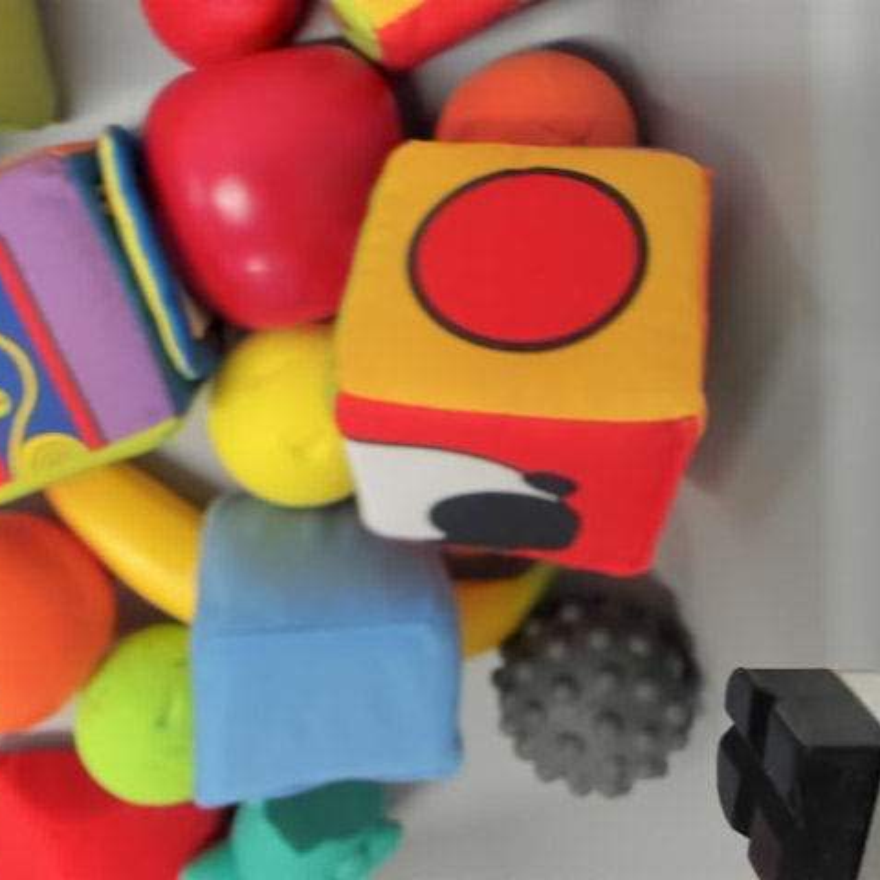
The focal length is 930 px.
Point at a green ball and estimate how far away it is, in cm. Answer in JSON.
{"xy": [136, 714], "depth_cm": 30.6}
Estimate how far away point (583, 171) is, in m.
0.22
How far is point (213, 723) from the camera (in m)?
0.26
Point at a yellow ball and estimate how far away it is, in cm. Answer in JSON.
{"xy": [270, 413], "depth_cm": 27.2}
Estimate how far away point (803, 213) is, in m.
0.21
